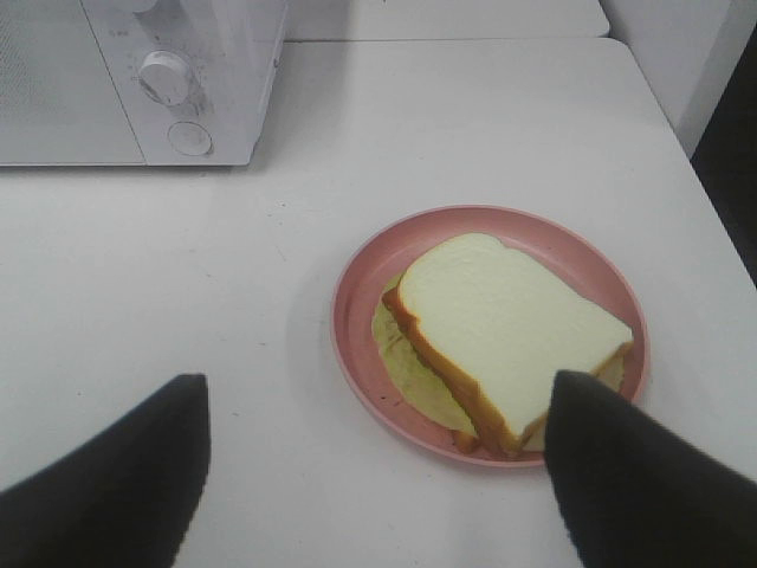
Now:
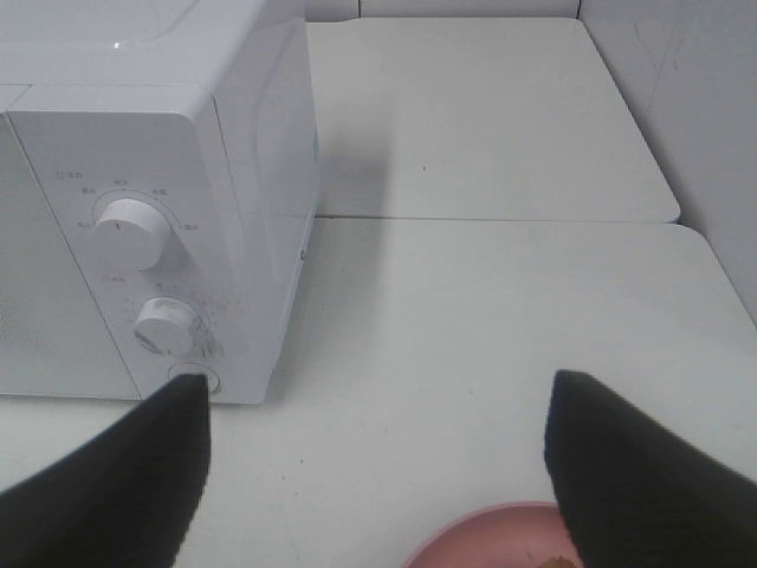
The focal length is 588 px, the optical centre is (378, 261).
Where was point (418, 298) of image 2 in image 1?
[378, 98]
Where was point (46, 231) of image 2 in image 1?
out of view
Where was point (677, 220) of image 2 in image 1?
[607, 34]
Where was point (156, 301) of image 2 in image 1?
[155, 53]
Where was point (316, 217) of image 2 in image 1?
[286, 40]
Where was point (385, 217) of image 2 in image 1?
[348, 40]
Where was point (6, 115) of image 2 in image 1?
out of view
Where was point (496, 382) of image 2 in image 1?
[442, 152]
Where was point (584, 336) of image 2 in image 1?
[518, 119]
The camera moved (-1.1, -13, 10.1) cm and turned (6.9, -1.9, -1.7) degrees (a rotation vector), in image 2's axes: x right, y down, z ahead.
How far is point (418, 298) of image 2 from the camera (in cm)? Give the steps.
Match in image 1: (378, 98)
Lens distortion: small
Corrected for the turn = (378, 98) rotated by (-6.9, 1.9, 1.7) degrees = (401, 172)
Disparity in y = 172 - 298 = -126 px
Pixels from centre = 172 - 261 = -89 px
Depth = (focal length * move down - pixels from centre * move ahead) / disparity = (588 * (-13) - (-89) * 10.1) / (-126) = (-7644 - (-898.9)) / (-126) = -6745.1 / (-126) = 53.5 cm
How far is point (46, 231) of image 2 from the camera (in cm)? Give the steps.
Match in image 1: out of view, so can't triangulate
Depth by eye: about 33.9 cm
